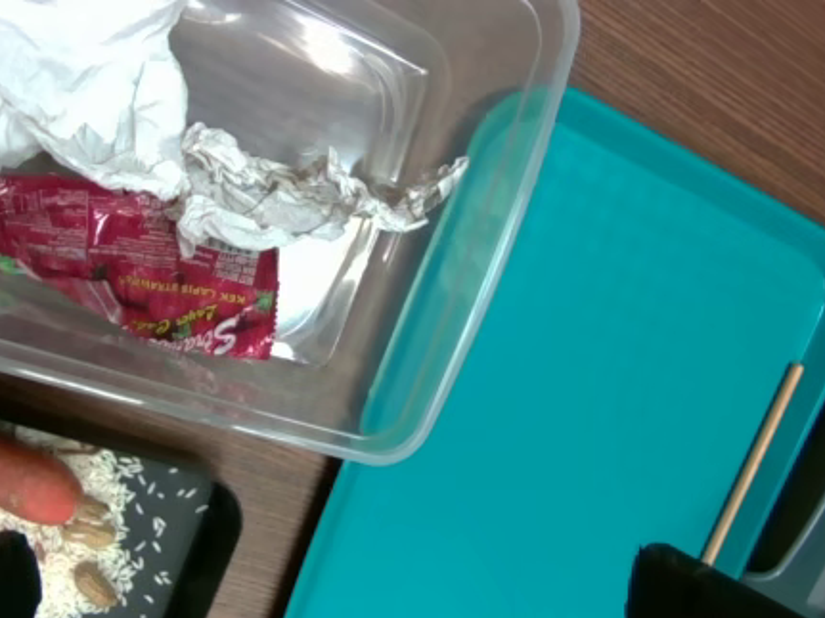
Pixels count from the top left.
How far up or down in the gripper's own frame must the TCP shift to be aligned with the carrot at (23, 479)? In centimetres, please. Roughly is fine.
down by 10
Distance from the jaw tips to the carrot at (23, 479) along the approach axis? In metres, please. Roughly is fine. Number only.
0.14
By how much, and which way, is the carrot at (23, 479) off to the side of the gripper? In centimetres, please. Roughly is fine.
left by 13
